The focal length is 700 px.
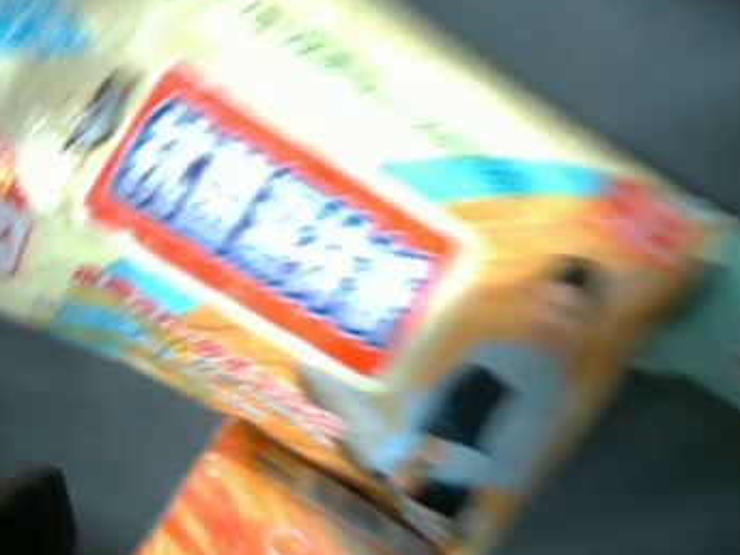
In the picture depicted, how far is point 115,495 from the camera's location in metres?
0.223

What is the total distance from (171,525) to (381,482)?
6.0 cm

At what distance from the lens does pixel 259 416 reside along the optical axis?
19.9 cm

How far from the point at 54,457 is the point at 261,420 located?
0.072 m

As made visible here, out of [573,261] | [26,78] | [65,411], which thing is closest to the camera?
[26,78]

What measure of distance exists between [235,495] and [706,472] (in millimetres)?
156

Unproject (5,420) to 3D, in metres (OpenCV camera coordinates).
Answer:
(-0.111, 0.044, 0.218)

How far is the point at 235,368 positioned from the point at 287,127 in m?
0.065

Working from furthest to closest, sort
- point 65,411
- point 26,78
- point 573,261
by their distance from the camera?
point 65,411 → point 573,261 → point 26,78

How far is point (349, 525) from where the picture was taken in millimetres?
200

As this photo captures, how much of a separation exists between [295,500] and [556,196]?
110 mm

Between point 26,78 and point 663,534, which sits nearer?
point 26,78

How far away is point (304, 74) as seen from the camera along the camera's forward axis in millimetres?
171

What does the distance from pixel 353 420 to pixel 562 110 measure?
0.107 metres

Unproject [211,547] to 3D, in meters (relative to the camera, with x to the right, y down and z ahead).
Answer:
(-0.044, 0.076, 0.198)

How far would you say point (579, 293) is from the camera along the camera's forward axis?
0.189 m

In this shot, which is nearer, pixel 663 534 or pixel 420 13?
pixel 420 13

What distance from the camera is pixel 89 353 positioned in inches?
8.44

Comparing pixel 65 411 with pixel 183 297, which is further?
pixel 65 411

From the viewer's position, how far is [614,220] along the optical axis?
18.6 centimetres

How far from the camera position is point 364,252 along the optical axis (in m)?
0.180

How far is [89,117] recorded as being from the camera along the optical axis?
0.549 feet

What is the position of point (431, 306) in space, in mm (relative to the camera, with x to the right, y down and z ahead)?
(16, 8, 186)
